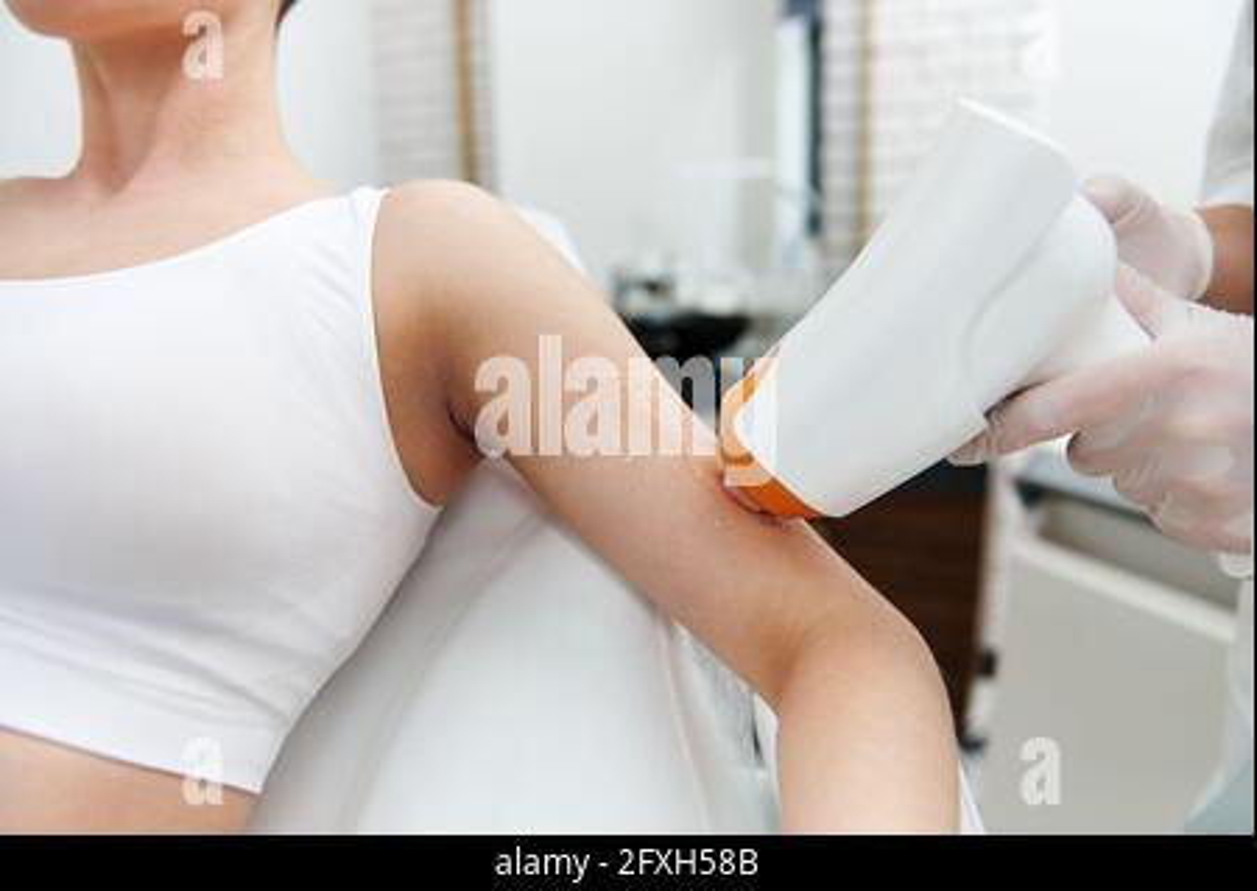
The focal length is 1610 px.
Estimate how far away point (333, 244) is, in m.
0.880
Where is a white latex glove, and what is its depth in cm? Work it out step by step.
Position in the image: (1157, 236)
Edge pixels: (1093, 180), (1208, 283)
Apparent size = √((1208 - 1093)² + (283 - 180)²) = 154 px
Actual size ≈ 8.1 cm
Depth = focal length × actual size / apparent size = 1610 × 8.1 / 154 = 84.7 cm
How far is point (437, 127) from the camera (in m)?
1.118
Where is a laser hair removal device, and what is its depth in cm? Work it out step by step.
Position in the image: (934, 328)
Edge pixels: (750, 501), (1074, 188)
Apparent size = √((1074 - 750)² + (501 - 188)²) = 450 px
Actual size ≈ 19.7 cm
Depth = focal length × actual size / apparent size = 1610 × 19.7 / 450 = 70.5 cm
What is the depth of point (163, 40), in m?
0.894
